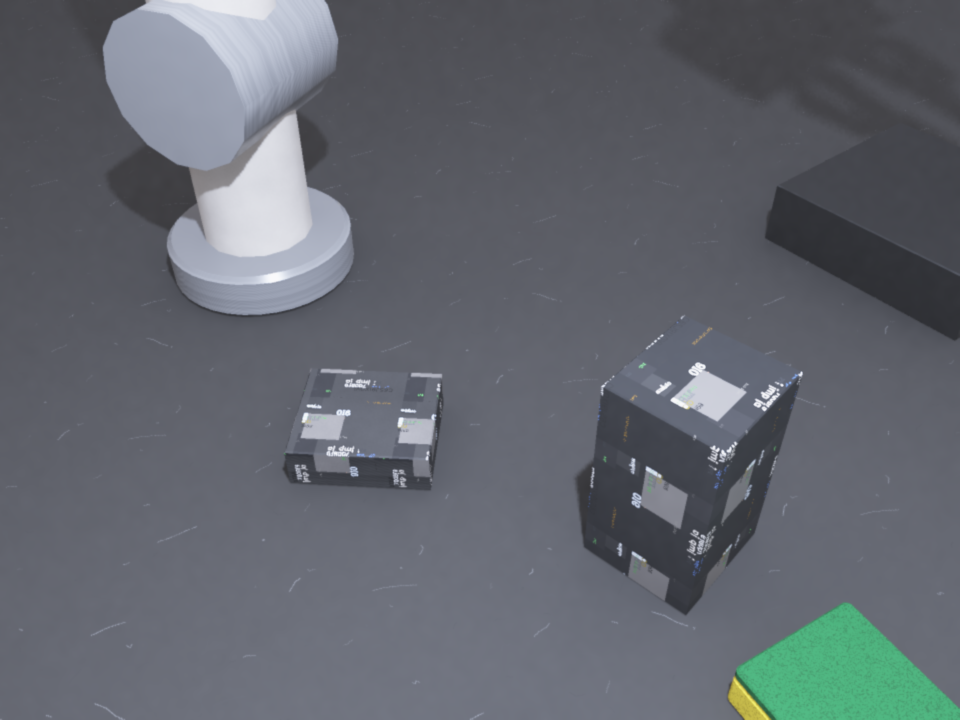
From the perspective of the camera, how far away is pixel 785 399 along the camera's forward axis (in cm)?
43.7

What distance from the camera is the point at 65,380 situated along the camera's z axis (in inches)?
24.51

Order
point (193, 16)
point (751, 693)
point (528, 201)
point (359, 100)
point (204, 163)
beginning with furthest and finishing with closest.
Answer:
point (359, 100), point (528, 201), point (204, 163), point (193, 16), point (751, 693)

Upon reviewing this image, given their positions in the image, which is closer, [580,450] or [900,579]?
[900,579]

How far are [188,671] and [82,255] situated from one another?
0.402m

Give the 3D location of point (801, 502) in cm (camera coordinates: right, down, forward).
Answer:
(18.8, 8.3, 53.9)

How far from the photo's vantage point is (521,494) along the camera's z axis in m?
0.545

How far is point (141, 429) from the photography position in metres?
0.587

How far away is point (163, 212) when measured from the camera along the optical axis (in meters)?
0.781

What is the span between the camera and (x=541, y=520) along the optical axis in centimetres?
53.0

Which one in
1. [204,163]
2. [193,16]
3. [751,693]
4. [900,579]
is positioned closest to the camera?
[751,693]

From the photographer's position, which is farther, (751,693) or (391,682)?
(391,682)

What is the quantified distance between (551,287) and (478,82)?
0.364 metres

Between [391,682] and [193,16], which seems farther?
[193,16]

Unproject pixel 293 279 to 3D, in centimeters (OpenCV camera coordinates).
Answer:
(-13.4, -5.8, 65.9)

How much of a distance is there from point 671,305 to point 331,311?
0.823 feet

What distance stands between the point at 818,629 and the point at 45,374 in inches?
20.03

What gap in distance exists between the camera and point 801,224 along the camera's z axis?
71.1cm

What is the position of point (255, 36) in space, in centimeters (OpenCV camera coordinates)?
(-13.8, -19.9, 56.7)

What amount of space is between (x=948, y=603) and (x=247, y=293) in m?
0.480

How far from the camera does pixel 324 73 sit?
63.9cm

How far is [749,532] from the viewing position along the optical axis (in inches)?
20.07

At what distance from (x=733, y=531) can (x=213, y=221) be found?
414 mm
